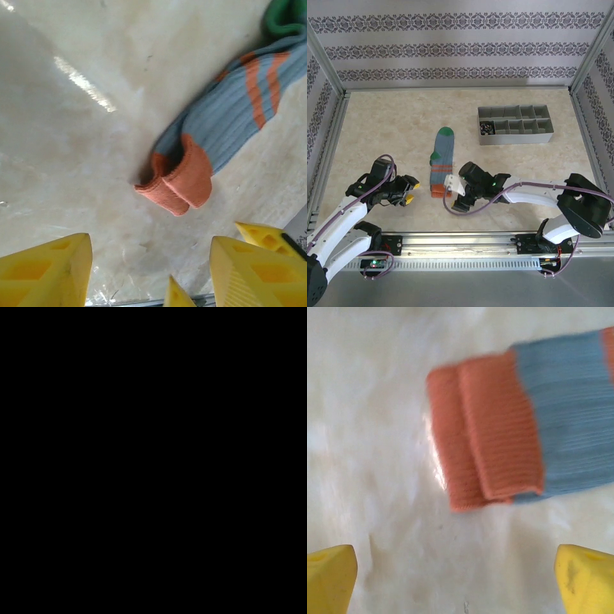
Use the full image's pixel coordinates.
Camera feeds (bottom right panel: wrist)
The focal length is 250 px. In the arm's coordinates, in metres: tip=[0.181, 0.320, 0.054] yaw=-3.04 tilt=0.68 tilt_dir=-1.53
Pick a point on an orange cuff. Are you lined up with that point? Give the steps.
Orange cuff: at (483, 428)
Where the gripper would land if lowered vertically: (451, 547)
Offset right in the picture ≈ 0.016 m
Offset up in the picture ≈ 0.060 m
Picture right, in the arm's axes = (cos(yaw), sin(yaw)) = (cos(-3.04), sin(-3.04)) = (-0.995, -0.101)
Picture up, in the arm's axes = (-sin(yaw), cos(yaw)) = (0.101, -0.995)
Move = offset right * picture right + offset up * picture up = 0.016 * (-0.995, -0.101) + 0.060 * (0.101, -0.995) = (-0.010, -0.061) m
New position = tip + move = (0.181, 0.320) + (-0.010, -0.061) = (0.171, 0.259) m
Distance to move = sqrt((-0.010)^2 + (-0.061)^2) = 0.062 m
Lined up (within 0.02 m)? 0.062 >= 0.02, so no
